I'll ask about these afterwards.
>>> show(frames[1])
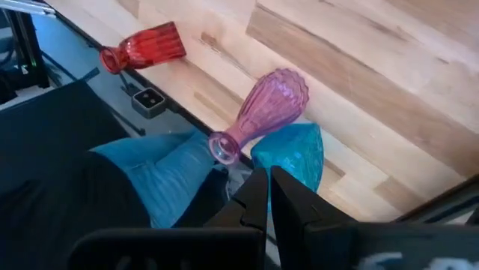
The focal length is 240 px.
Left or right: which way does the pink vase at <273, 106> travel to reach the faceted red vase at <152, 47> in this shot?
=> left
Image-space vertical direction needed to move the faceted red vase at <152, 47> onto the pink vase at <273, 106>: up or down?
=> down
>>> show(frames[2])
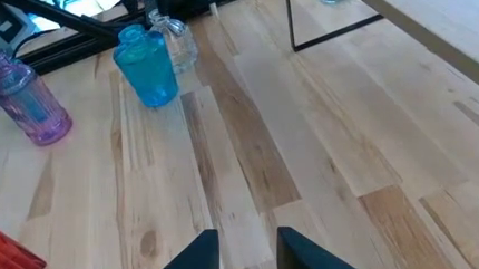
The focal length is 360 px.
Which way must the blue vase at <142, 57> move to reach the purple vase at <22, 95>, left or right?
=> left
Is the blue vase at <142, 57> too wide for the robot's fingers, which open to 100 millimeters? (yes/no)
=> no
